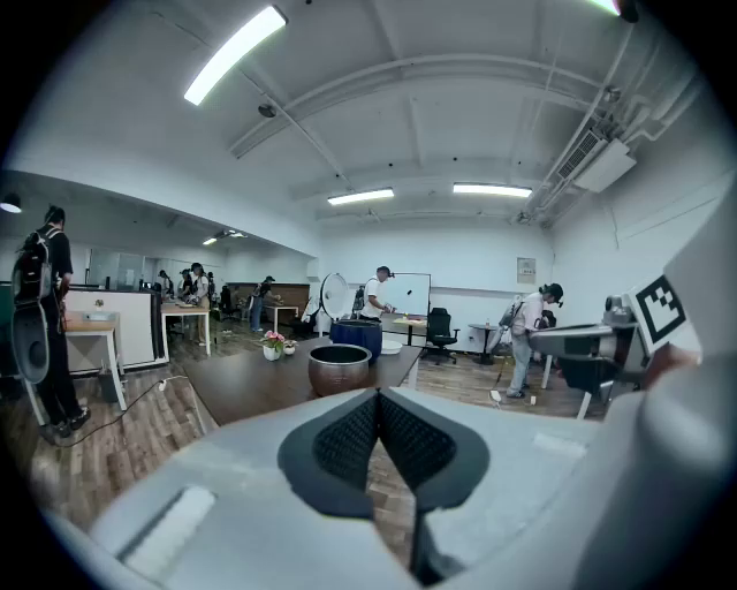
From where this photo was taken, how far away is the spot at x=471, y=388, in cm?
Roughly 203.0 cm.
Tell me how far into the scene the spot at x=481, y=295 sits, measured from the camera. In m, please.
Maybe 3.357 m.
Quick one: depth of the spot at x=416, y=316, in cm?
Approximately 362.5 cm.
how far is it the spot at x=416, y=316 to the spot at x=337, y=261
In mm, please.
Somewhere around 2402 mm.
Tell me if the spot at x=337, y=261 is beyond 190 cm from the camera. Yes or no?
Yes.
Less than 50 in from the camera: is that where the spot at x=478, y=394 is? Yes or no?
No.
